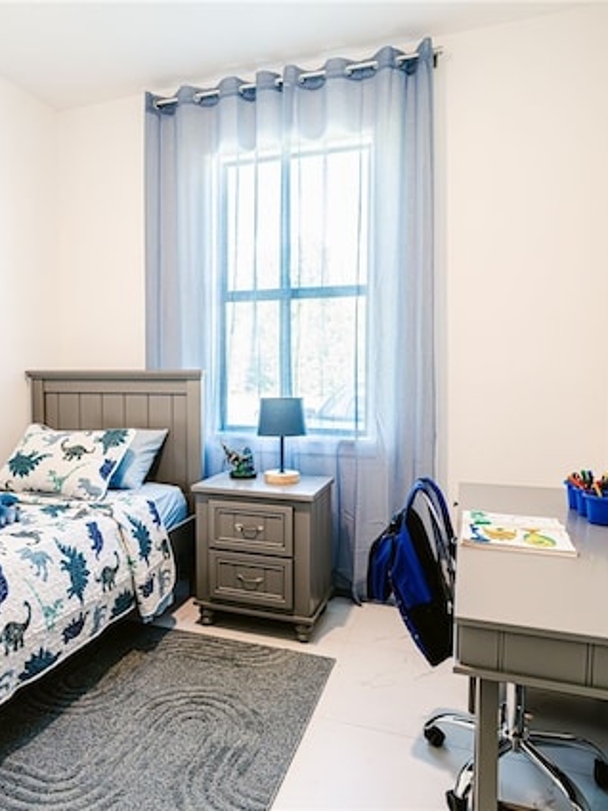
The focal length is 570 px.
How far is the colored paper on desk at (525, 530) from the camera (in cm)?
158.5
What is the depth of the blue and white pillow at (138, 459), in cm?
296.4
